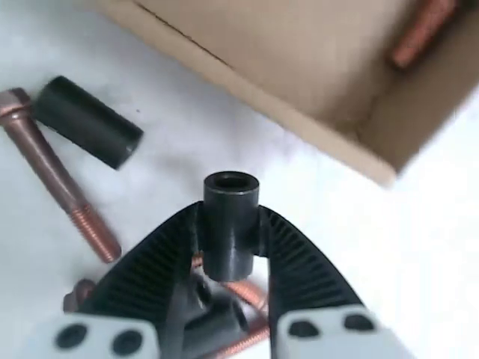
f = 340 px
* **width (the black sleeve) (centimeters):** 2
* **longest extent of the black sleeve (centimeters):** 4
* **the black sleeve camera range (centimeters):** 11
